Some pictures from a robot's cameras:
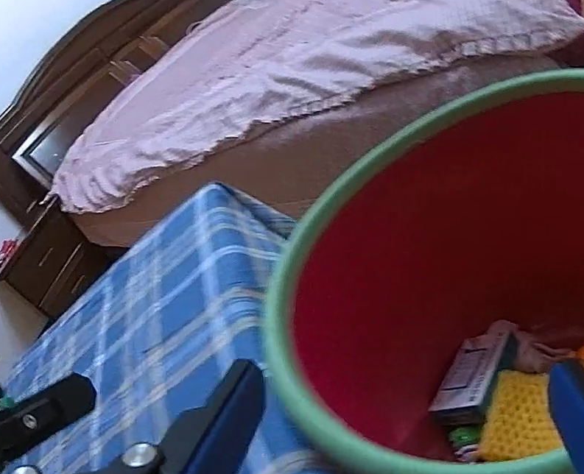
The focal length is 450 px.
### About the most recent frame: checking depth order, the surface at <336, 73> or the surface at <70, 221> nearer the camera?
The surface at <336, 73> is closer to the camera.

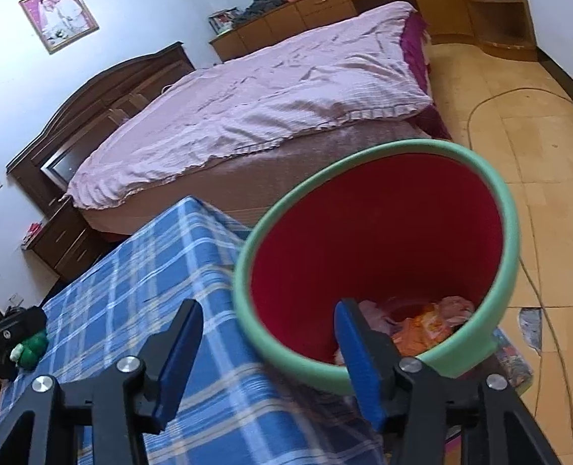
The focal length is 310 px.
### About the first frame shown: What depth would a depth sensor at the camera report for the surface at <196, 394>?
278 millimetres from the camera.

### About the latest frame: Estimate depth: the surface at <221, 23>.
Somewhere near 3006 millimetres.

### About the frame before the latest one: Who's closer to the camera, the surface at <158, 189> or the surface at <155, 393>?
The surface at <155, 393> is in front.

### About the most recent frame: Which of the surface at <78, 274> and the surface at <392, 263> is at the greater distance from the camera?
Probably the surface at <78, 274>.

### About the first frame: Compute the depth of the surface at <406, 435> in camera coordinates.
Its depth is about 294 millimetres.

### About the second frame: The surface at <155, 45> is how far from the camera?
Around 2465 millimetres.

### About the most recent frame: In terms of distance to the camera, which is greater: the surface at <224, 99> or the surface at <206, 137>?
That would be the surface at <224, 99>.

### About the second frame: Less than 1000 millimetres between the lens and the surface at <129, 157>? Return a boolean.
false

